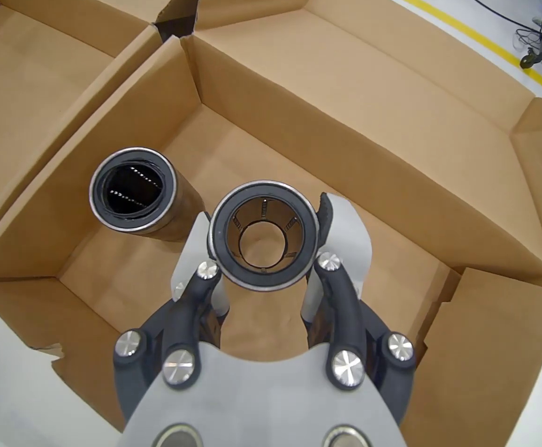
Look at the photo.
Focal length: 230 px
1. Find the distance between the spot at pixel column 496, row 69 and the camera.
About 0.236 meters from the camera.
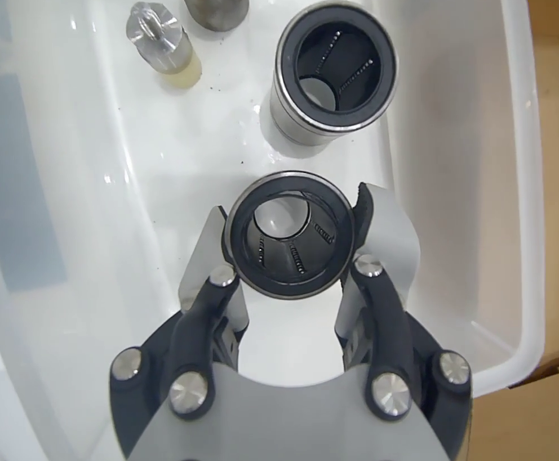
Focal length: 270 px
2. Find the distance between the spot at pixel column 393, row 48 and the camera.
About 0.101 meters from the camera.
